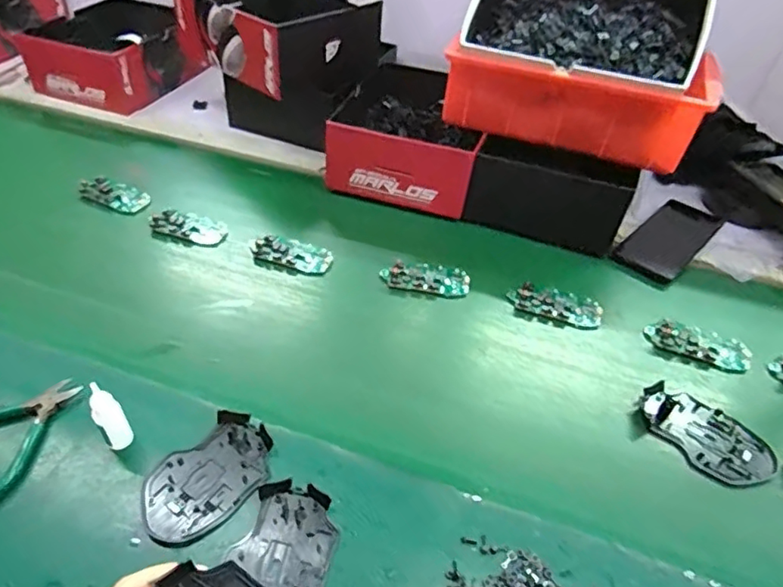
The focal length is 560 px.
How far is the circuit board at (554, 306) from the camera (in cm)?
61.1
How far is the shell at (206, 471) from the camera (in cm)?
45.2
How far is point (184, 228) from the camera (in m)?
0.68
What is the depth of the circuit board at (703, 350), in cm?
57.9
